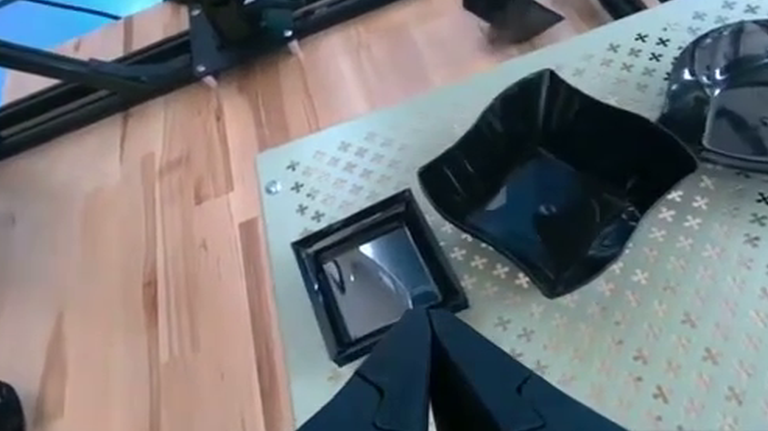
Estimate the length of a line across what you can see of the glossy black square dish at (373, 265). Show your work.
True size: about 6.2 cm
Opposite edges: (313, 305), (438, 247)
Size in the image = sqrt((438 - 313)^2 + (305 - 247)^2) = 138 px
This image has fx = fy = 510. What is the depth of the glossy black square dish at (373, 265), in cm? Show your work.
Distance = focal length * true size / size in the image = 510 * 6.2 / 138 = 22.9 cm
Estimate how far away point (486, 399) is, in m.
0.066
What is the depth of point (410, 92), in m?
0.512
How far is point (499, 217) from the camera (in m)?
0.238
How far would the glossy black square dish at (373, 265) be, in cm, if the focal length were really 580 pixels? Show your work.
Distance = focal length * true size / size in the image = 580 * 6.2 / 138 = 26.1 cm
